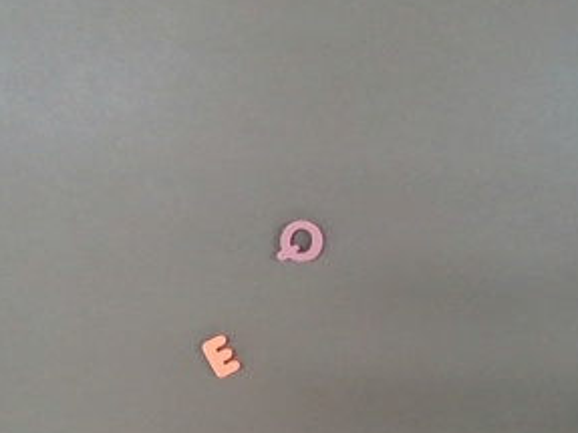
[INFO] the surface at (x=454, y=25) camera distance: 615 mm
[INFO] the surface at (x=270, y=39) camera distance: 609 mm
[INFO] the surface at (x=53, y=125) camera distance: 605 mm
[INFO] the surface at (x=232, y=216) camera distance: 616 mm
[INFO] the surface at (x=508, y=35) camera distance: 618 mm
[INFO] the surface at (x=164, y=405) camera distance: 623 mm
